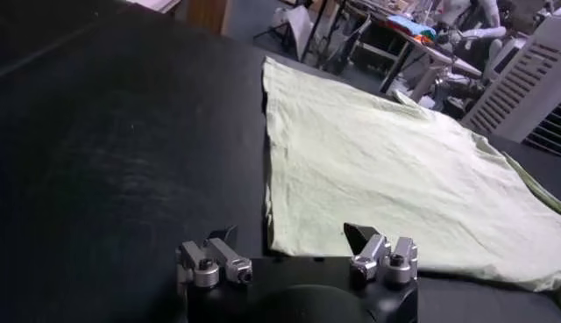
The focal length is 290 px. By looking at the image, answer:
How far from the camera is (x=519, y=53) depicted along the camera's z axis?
1.396m

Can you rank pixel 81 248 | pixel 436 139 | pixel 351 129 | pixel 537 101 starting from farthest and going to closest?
1. pixel 537 101
2. pixel 436 139
3. pixel 351 129
4. pixel 81 248

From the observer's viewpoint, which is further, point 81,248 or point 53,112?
point 53,112

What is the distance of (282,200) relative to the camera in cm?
28.7

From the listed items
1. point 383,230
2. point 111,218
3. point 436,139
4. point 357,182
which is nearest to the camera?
point 111,218

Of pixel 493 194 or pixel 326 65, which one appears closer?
pixel 493 194

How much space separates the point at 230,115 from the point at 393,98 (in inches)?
17.94

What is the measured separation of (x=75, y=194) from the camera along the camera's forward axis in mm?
216

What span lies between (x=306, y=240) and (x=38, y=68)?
0.339 m

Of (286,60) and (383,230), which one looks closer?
(383,230)

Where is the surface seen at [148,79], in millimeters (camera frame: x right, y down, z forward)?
(-172, -108, 373)

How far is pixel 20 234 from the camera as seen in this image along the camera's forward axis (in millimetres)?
182

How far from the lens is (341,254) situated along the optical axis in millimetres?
258

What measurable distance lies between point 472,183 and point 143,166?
0.492 meters

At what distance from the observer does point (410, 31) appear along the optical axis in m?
1.746

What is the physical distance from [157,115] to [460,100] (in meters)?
3.422

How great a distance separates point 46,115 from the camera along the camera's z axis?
264 mm

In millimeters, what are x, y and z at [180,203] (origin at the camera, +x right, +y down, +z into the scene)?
(-86, 35, 245)

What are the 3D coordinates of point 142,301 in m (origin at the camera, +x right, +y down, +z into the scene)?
(-0.087, 0.087, 0.179)

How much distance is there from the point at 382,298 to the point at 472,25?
124.68 inches

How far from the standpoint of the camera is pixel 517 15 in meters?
7.459

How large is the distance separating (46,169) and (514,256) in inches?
19.98

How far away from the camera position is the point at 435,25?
8.647 ft
